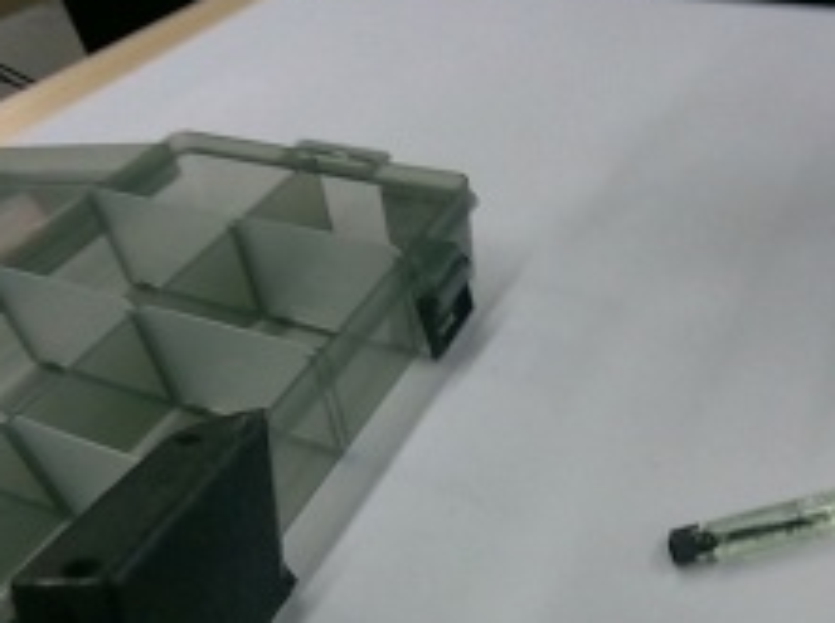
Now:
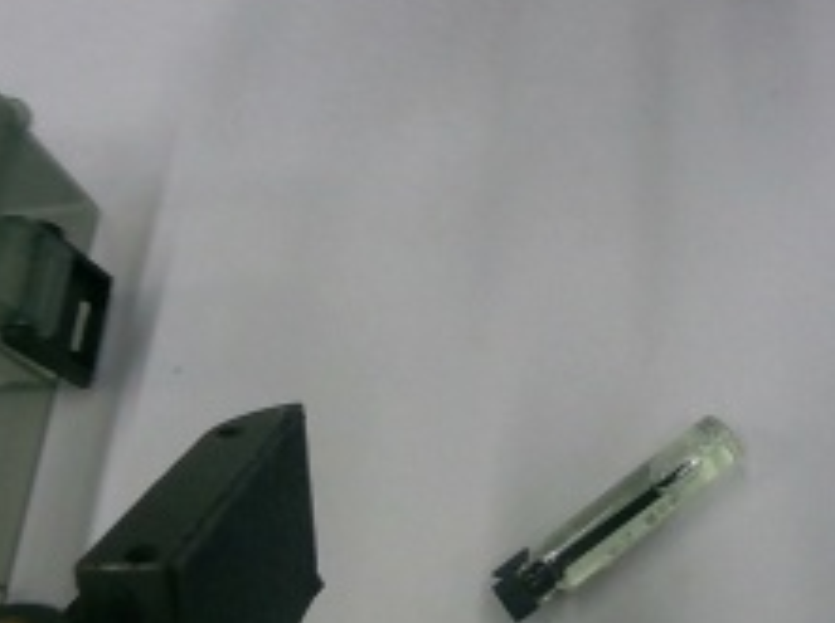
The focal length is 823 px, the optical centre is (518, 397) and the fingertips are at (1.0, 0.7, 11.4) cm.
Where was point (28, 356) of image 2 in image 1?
[421, 323]
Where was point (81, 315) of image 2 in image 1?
[449, 319]
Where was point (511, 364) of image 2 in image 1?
[719, 425]
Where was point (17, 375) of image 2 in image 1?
[402, 339]
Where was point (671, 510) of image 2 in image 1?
[809, 540]
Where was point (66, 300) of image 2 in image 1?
[452, 302]
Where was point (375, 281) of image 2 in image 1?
[640, 359]
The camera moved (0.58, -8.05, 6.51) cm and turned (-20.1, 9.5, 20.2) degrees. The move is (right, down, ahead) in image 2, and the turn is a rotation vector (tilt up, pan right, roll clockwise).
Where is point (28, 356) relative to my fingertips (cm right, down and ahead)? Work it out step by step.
In image 1: (421, 323)
Lens distortion: small
Corrected for the turn = (421, 323) rotated by (20.1, -9.5, -20.2) degrees = (186, 78)
Disparity in y = 78 - 356 = -278 px
Pixels from centre = 78 - 397 = -319 px
Depth = (focal length × move down - pixels from centre × move ahead) / disparity = (823 × (-8.05) - (-319) × 6.51) / (-278) = (-6625.15 - (-2076.69)) / (-278) = -4548.46 / (-278) = 16.4 cm
Right of the camera = (x - centre x) × depth / focal length = (28 - 518) × 16.4 / 823 = -9.8 cm
Down from the camera = (y - centre y) × depth / focal length = (356 - 397) × 16.4 / 823 = -0.8 cm
Offset = (right, down, depth) - fingertips = (-9.8, -0.8, 16.4) - (1.0, 0.7, 11.4) = (-10.8, -1.5, 5.0) cm
Would the fingertips close on that exact spot? no
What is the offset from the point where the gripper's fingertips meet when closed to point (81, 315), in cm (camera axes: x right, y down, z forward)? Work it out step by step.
In image 1: (449, 319)
Lens distortion: small
Corrected for the turn = (449, 319) rotated by (20.1, -9.5, -20.2) degrees = (215, 63)
Disparity in y = 63 - 315 = -252 px
Pixels from centre = 63 - 397 = -334 px
Depth = (focal length × move down - pixels from centre × move ahead) / disparity = (823 × (-8.05) - (-334) × 6.51) / (-252) = (-6625.15 - (-2174.34)) / (-252) = -4450.81 / (-252) = 17.7 cm
Right of the camera = (x - centre x) × depth / focal length = (81 - 518) × 17.7 / 823 = -9.4 cm
Down from the camera = (y - centre y) × depth / focal length = (315 - 397) × 17.7 / 823 = -1.8 cm
Offset = (right, down, depth) - fingertips = (-9.4, -1.8, 17.7) - (1.0, 0.7, 11.4) = (-10.4, -2.5, 6.3) cm
Would the fingertips close on that exact spot? no
